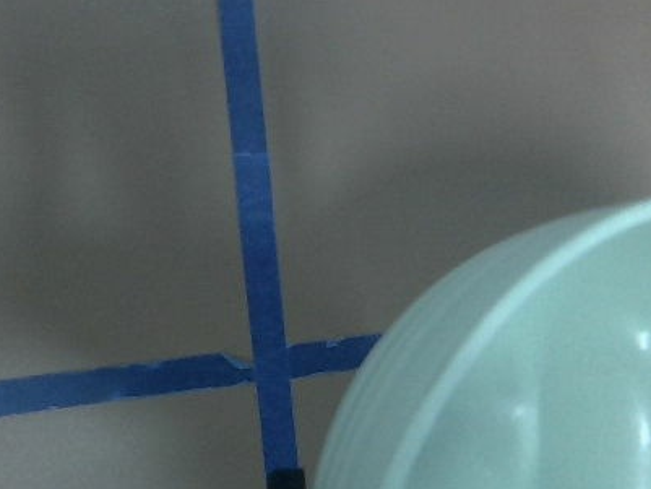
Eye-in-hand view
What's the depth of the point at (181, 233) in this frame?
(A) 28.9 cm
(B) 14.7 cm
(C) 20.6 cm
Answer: (C)
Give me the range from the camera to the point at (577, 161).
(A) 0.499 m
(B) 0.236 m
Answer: (B)
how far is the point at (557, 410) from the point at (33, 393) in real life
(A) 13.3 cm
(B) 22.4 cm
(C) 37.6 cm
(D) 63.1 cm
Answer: (A)
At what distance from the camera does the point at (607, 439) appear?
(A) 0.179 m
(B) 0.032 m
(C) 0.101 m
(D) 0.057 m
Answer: (A)
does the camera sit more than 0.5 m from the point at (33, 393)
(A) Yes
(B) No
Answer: (B)
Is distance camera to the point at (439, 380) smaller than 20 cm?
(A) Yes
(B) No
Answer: (A)
